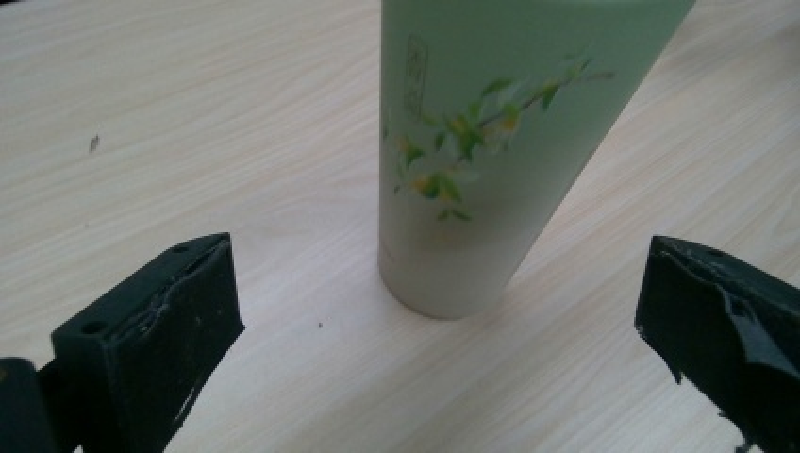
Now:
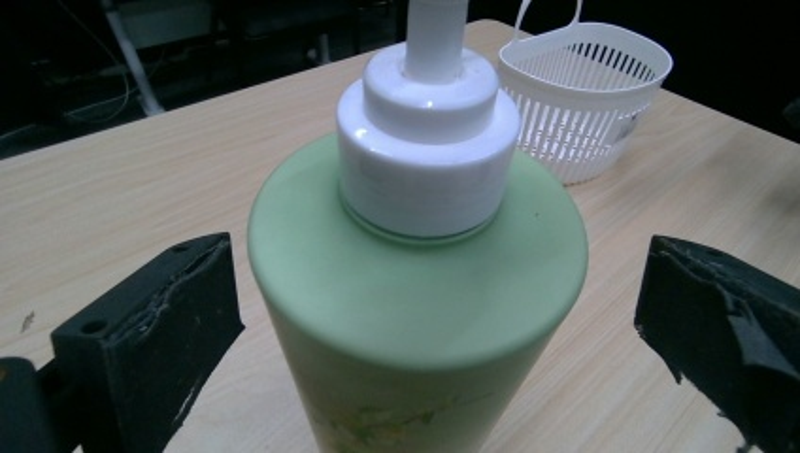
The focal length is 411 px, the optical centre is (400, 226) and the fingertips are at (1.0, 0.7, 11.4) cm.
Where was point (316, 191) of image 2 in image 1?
out of view
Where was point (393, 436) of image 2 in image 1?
[503, 137]
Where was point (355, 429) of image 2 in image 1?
[466, 133]
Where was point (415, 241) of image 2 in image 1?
out of view
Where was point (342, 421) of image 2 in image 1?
[452, 128]
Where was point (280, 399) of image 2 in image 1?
[338, 218]
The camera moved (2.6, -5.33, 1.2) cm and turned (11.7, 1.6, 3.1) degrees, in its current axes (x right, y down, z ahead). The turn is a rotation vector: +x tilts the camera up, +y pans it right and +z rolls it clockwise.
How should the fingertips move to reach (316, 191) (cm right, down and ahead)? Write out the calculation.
Same point in image 1: out of view, so can't triangulate
Estimated depth ≈ 8.5 cm
Right of the camera = (x − centre x) × depth ÷ focal length = (316 − 400) × 8.5 ÷ 411 = -1.7 cm
Down from the camera = (y − centre y) × depth ÷ focal length = (191 − 226) × 8.5 ÷ 411 = -0.7 cm
Offset = (right, down, depth) − fingertips = (-1.7, -0.7, 8.5) − (1.0, 0.7, 11.4) = (-2.7, -1.4, -2.9) cm
Would the fingertips close on that exact spot? no
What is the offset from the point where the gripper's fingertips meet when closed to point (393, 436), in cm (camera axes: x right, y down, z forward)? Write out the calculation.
Same point in image 1: (503, 137)
Lens distortion: small
With the camera's turn undone = (503, 137) rotated by (-11.7, -1.6, -3.1) degrees = (486, 218)
Shift in y = 218 − 436 = -218 px
Pixels from centre = 218 − 226 = -8 px
Depth = (focal length × move down − pixels from centre × move ahead) ÷ shift = (411 × (-5.33) − (-8) × 1.2) ÷ (-218) = (-2190.63 − (-9.6)) ÷ (-218) = -2181.03 ÷ (-218) = 10.0 cm
Right of the camera = (x − centre x) × depth ÷ focal length = (393 − 400) × 10.0 ÷ 411 = -0.2 cm
Down from the camera = (y − centre y) × depth ÷ focal length = (436 − 226) × 10.0 ÷ 411 = 5.1 cm
Offset = (right, down, depth) − fingertips = (-0.2, 5.1, 10.0) − (1.0, 0.7, 11.4) = (-1.2, 4.4, -1.4) cm
Would the fingertips close on that exact spot? no
